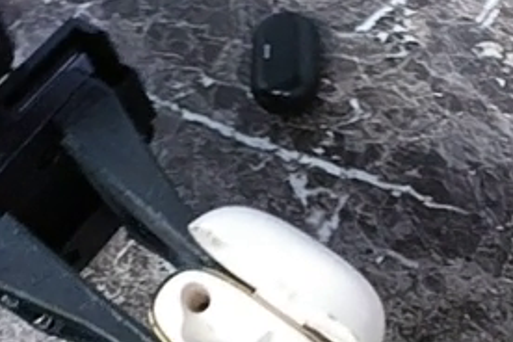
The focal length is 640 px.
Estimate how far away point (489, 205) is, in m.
0.290
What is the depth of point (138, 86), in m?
0.211
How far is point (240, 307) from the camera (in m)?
0.146
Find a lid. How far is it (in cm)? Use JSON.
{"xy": [294, 274], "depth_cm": 13.4}
